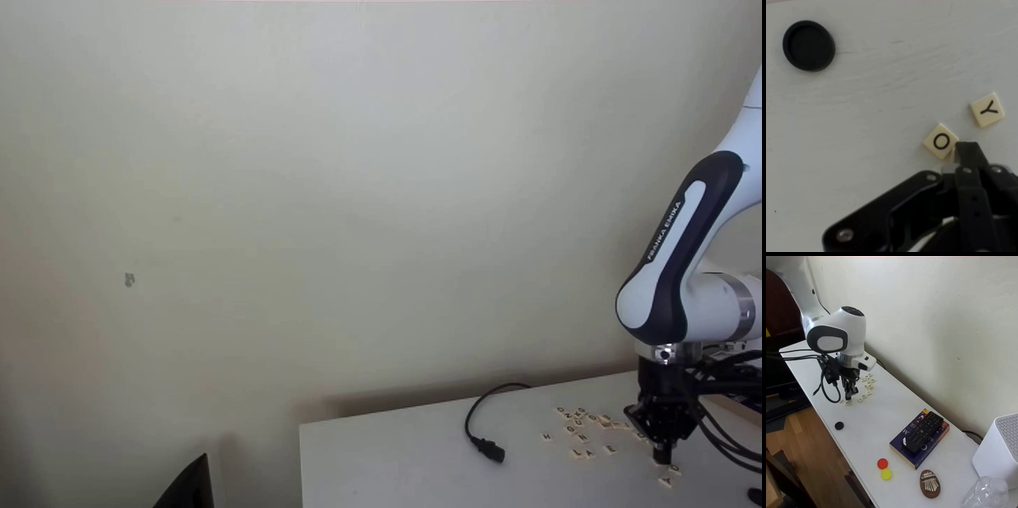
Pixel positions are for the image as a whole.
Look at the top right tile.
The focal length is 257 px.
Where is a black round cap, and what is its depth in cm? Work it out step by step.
Position in the image: (809, 45)
Opposite edges: (782, 46), (835, 46)
Size in pixels = 835 − 782 = 53 px
True size ≈ 3.3 cm
Distance = focal length × true size ÷ size in pixels = 257 × 3.3 ÷ 53 = 16.0 cm
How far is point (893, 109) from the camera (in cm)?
17.7
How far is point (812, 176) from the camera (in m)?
0.181
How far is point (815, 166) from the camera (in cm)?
18.0
